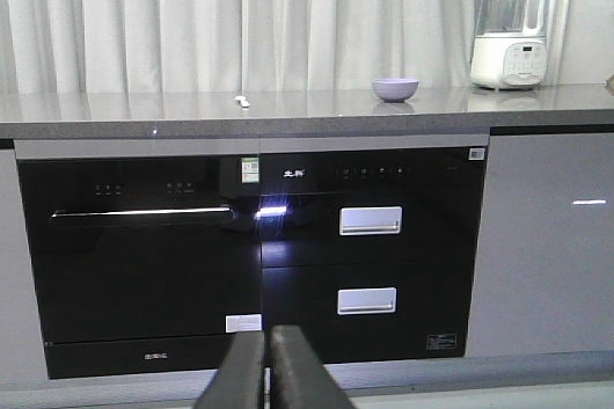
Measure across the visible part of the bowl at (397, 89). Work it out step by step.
True span ≈ 11.4 cm
Opposite edges: (373, 89), (415, 89)
Span in the image = 415 − 373 = 42 px
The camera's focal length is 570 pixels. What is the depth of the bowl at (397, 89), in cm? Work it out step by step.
Distance from the camera = focal length × true span ÷ span in the image = 570 × 11.4 ÷ 42 = 154.7 cm
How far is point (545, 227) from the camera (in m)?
1.557
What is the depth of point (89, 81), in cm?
194.8
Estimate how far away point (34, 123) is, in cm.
135.3
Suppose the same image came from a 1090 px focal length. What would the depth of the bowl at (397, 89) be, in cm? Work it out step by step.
Distance from the camera = focal length × true span ÷ span in the image = 1090 × 11.4 ÷ 42 = 295.9 cm
